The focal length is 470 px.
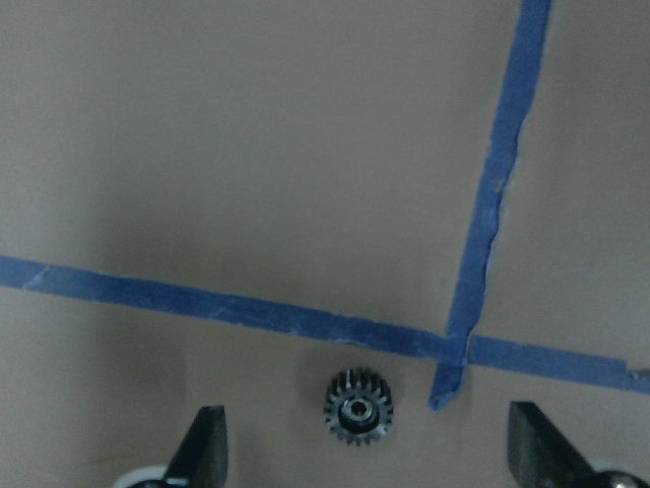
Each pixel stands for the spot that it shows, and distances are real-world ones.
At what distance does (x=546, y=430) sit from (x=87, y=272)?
0.479 feet

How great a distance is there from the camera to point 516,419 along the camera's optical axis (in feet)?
0.46

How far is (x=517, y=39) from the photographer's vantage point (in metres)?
0.14

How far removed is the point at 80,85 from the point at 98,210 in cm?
3.9

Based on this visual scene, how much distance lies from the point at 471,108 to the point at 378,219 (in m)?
0.04

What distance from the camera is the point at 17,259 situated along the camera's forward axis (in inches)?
6.09

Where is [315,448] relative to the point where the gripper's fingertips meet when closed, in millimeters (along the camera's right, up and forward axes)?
(-17, -12, 2)

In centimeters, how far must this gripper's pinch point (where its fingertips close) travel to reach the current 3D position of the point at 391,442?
1.3

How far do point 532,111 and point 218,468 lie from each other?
0.458 ft

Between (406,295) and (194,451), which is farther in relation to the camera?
(406,295)

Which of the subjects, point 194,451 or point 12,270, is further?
point 12,270

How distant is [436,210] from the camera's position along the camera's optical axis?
5.76 inches

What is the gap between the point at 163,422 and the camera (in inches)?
6.41

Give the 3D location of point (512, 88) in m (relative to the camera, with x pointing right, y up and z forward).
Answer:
(0.055, 0.046, 0.139)

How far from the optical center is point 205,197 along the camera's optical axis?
14.9 centimetres

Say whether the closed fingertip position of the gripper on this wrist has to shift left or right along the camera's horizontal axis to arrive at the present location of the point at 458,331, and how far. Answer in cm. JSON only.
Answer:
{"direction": "right", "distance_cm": 3.0}

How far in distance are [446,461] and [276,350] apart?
0.228 feet

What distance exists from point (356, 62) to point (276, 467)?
0.14 metres

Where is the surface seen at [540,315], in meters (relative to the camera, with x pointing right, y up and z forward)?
(0.068, -0.022, 0.151)

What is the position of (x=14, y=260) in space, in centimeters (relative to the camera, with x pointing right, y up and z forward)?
(-10.3, -0.5, 15.5)

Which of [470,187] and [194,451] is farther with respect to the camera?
[470,187]

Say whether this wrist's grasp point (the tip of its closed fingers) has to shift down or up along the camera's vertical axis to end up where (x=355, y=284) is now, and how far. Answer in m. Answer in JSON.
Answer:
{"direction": "up", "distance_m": 0.045}

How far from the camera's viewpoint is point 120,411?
0.534 ft

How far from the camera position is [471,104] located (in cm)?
14.0

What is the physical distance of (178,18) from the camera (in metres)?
0.14
